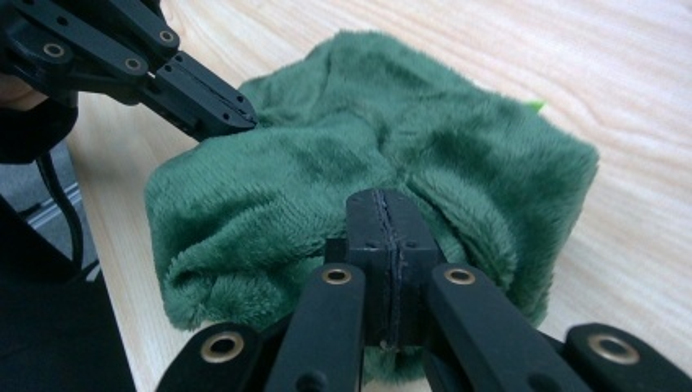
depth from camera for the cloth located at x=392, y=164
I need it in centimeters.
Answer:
Approximately 10.9 cm.
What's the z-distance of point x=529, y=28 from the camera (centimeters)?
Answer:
23.0 cm or so.
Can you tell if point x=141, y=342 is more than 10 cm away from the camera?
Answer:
yes
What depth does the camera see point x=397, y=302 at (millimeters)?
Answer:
76 mm.
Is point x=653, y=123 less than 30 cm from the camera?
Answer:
yes
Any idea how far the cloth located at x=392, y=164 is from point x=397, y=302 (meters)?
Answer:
Roughly 0.047 m in a straight line.
